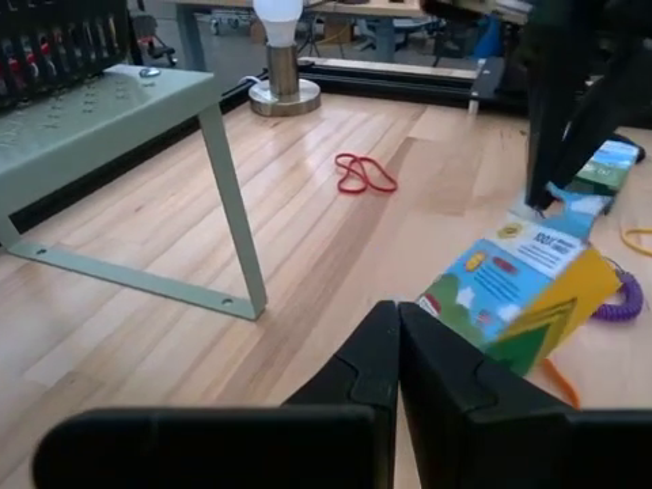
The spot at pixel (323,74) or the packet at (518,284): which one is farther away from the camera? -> My answer is the spot at pixel (323,74).
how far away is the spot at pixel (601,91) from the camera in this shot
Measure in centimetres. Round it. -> About 18 cm from the camera.
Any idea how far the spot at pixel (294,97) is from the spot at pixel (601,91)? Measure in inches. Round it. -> About 18 in apart.
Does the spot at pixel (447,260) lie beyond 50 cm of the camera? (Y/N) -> N.
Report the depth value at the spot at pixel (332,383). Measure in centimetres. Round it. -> It's about 7 cm away.
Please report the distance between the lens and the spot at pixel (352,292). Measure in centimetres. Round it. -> About 30 cm.
